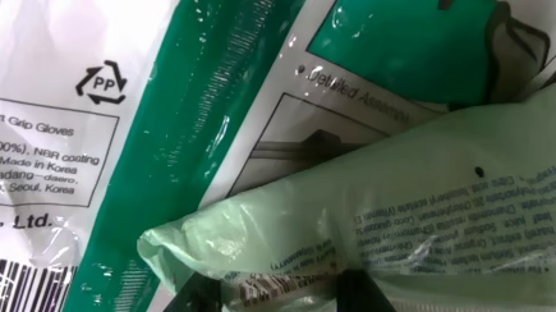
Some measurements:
Q: Depth of the spot at pixel x=424, y=68 from the viewer? Tell me briefly.
A: Somewhere near 3.1 in.
Q: Guess how far the spot at pixel x=141, y=284 is from the lens. Tell me briefly.
A: Close to 3.9 in.
Q: Find the depth of the spot at pixel x=410, y=174. Tell me briefly.
A: I'd say 3.2 in.
Q: Which one is closer to the lens, the spot at pixel x=357, y=17 or the spot at pixel x=60, y=280, in this image? Tell me briefly.
A: The spot at pixel x=357, y=17 is in front.
Q: How distant is the spot at pixel x=60, y=280 from the spot at pixel x=410, y=174? Tell me briefly.
A: ~3.2 in
Q: Tell me the distance from the camera to the spot at pixel x=180, y=142. Tell me briefly.
A: It's 3.1 in away.
Q: Find the real distance, not the image one, between the spot at pixel x=254, y=141 and the spot at pixel x=357, y=17. Tell me briefly.
A: Straight line: 1.2 in.
Q: Tell me the distance from the viewpoint to the spot at pixel x=254, y=141. Tell me briefly.
A: Depth: 3.2 in.
